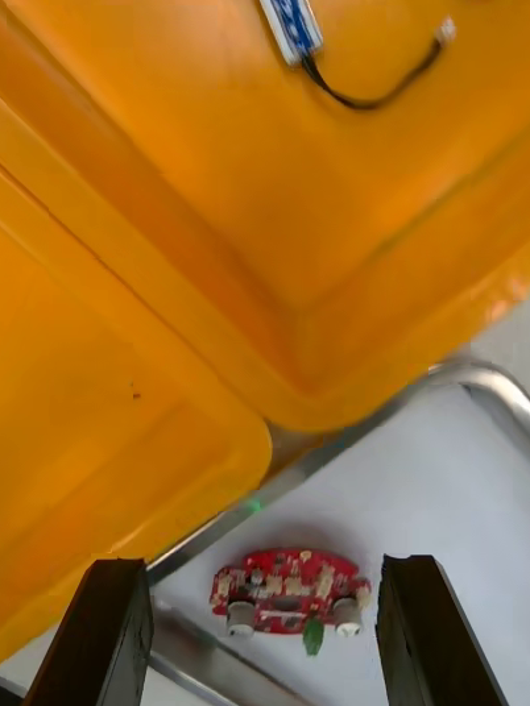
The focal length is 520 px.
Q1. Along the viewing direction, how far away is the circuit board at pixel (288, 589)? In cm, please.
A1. 30.0 centimeters

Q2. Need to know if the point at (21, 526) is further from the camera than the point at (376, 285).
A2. Yes

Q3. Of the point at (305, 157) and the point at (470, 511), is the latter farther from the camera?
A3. Yes

